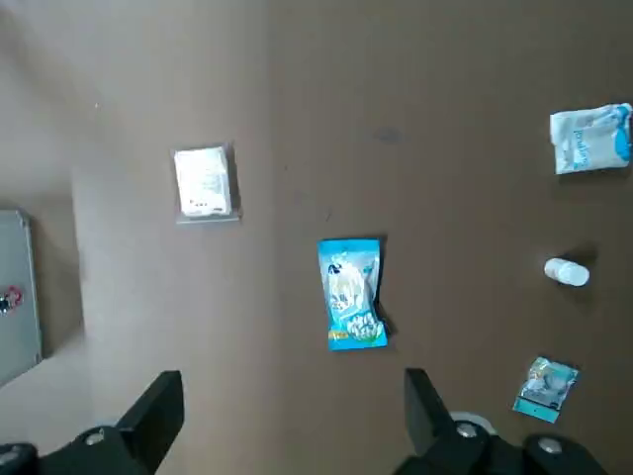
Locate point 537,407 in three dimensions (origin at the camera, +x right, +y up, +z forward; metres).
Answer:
(0.360, -0.276, 0.622)

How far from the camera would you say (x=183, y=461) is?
64.4cm

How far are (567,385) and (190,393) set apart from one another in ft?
2.018

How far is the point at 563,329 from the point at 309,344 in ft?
1.337

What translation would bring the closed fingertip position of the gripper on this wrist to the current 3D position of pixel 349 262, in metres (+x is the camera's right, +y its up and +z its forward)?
(0.057, 0.018, 0.434)

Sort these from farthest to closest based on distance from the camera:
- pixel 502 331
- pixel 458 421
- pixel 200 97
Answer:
pixel 502 331
pixel 200 97
pixel 458 421

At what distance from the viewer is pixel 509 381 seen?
619 millimetres

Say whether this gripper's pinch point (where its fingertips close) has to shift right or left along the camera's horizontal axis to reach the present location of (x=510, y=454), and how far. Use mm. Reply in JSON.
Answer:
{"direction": "right", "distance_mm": 57}

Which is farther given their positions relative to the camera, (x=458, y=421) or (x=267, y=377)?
(x=267, y=377)

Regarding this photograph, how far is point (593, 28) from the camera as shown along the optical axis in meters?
0.550

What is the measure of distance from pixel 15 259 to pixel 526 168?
0.776 meters

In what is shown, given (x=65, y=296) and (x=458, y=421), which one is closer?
(x=458, y=421)

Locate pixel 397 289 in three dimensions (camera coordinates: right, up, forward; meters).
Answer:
(0.125, -0.079, 0.603)

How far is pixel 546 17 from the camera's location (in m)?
0.549

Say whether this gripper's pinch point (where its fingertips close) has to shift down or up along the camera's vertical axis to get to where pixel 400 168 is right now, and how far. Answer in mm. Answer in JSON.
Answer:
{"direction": "up", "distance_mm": 161}

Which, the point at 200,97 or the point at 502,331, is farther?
the point at 502,331

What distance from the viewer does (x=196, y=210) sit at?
0.576m

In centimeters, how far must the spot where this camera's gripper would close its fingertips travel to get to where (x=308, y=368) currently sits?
49.0

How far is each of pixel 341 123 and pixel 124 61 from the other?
33.5 centimetres

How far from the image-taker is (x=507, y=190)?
58.1cm

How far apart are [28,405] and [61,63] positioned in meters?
0.553

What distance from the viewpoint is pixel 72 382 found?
0.629 metres

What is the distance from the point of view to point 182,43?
559mm

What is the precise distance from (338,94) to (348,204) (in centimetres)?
16.3

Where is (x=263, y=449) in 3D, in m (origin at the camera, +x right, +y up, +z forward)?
(-0.091, -0.354, 0.639)

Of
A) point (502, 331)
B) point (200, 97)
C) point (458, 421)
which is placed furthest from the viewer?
point (502, 331)

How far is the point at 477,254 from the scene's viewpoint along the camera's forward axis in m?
0.594
